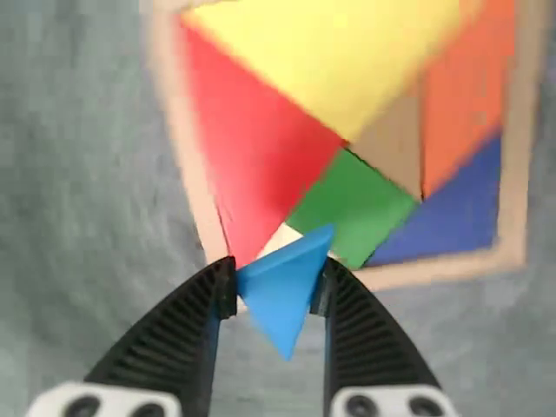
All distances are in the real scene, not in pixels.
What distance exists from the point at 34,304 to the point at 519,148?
22.2 cm

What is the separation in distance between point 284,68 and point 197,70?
0.031 m

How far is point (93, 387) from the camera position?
0.245 ft

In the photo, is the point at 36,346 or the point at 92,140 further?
the point at 36,346

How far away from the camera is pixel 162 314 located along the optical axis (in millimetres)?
98

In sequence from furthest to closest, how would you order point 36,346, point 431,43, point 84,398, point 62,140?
point 36,346 → point 62,140 → point 431,43 → point 84,398

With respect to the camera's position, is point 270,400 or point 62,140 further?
point 270,400

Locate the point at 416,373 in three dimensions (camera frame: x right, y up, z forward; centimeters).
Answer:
(2.9, -3.5, 8.1)

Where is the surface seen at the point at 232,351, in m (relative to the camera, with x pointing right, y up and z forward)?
(-0.020, -0.072, 0.194)

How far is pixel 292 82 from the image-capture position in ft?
0.459

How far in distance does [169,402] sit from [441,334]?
5.77 inches

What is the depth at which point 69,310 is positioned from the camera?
0.190 m

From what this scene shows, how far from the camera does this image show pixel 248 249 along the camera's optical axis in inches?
6.65

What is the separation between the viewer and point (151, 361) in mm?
84

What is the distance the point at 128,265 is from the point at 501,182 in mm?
158

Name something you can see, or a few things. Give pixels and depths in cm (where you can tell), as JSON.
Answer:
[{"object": "green square", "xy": [351, 208], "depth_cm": 15.8}, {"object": "square wooden tray", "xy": [176, 147], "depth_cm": 15.4}, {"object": "red triangle", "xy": [251, 156], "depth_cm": 15.3}, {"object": "brown triangle", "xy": [391, 143], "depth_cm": 14.7}, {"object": "yellow triangle", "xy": [347, 52], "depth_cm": 13.5}, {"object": "light blue triangle", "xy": [280, 295]}]

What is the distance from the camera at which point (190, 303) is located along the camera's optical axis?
104mm

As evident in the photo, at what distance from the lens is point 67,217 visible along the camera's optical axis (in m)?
0.170
